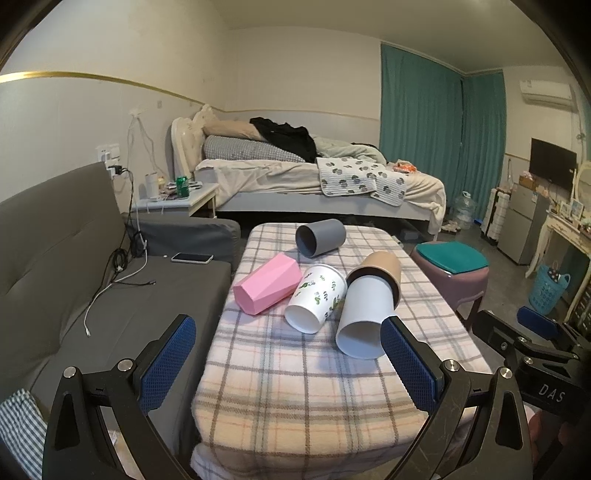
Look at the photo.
left or right: which way does the pink faceted cup at (266,284) go to reach the plain white cup at (365,318)?
Answer: Right.
Against the tan cup at (381,264) as a reference, what is the depth of the grey cup at (320,236) relative to the camera? Answer farther or closer.
Answer: Farther.
To reach the plain white cup at (365,318), which is stationary, would the grey cup at (320,236) move closer to the camera or farther from the camera?
Answer: Closer.
With the gripper fingers opening to 1 inch, is the pink faceted cup at (266,284) too wide to fit between them? (Y/N)
Answer: Y.
Should the grey cup at (320,236) go down or up in the frame in order to reach the plain white cup at (365,318)?
Answer: Down.
is the grey cup at (320,236) too wide for a gripper opening of 1 inch? (Y/N)
Answer: Y.
Moving the pink faceted cup at (266,284) so it sits at the grey cup at (320,236): farther from the camera, or closer to the camera?
Answer: Farther.
Which horizontal direction does the tan cup at (381,264) take toward the pink faceted cup at (266,284) in this image, right or left?
Answer: Left.
